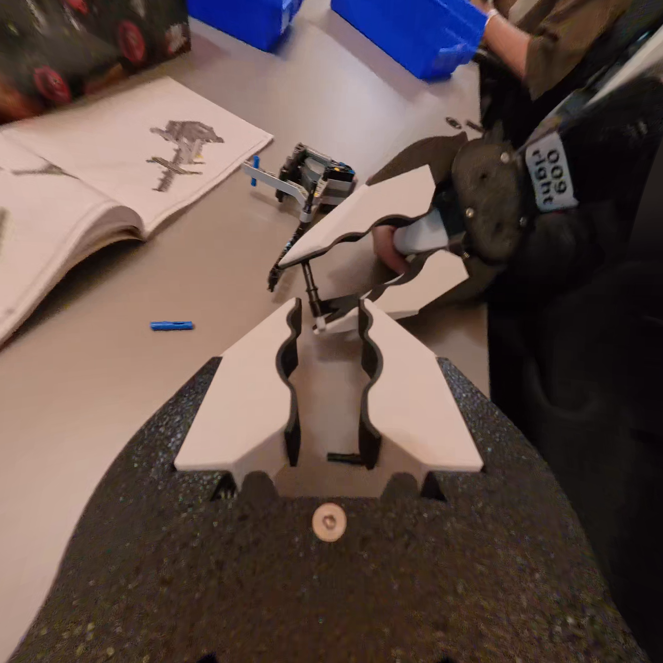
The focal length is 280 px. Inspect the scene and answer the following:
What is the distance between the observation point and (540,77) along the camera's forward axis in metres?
0.76

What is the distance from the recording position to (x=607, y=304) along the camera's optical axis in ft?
0.70

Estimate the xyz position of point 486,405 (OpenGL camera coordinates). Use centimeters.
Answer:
(4.3, -2.1, -7.8)

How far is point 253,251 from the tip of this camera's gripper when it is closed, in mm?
114

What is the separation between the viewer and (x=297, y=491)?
16.2 cm

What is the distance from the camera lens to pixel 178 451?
0.07m

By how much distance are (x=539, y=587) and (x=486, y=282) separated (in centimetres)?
16.8

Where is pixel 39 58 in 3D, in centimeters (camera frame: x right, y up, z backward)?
(-21.7, 20.4, -20.7)

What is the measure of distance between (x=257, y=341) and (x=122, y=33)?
0.36 m

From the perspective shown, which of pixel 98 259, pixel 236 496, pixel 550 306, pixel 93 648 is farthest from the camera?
pixel 550 306

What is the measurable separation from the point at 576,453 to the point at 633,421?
39 mm

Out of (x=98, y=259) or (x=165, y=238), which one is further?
(x=165, y=238)

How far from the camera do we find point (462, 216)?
16.8 cm

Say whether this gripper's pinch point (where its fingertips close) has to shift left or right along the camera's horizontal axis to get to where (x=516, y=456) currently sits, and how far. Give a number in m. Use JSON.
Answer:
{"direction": "right", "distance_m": 0.043}

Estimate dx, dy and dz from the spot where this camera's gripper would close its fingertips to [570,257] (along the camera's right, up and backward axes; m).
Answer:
(0.220, 0.054, -0.102)

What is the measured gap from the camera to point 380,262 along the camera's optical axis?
27.5 cm

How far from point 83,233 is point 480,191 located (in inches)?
9.12

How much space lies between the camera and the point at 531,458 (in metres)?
0.07

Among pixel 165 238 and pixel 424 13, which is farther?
pixel 424 13

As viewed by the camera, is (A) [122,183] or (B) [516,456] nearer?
(B) [516,456]

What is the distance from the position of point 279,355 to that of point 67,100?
324 millimetres

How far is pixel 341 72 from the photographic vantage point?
1.482ft

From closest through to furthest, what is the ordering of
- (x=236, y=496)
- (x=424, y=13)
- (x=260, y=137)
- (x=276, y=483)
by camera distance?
1. (x=236, y=496)
2. (x=276, y=483)
3. (x=260, y=137)
4. (x=424, y=13)

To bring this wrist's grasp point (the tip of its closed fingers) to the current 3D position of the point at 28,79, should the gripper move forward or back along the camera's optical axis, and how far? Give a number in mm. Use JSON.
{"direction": "forward", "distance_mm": 54}

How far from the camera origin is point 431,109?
19.89 inches

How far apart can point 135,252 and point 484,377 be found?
29.6 cm

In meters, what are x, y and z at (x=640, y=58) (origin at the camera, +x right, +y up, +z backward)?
(2.690, 2.375, -2.420)
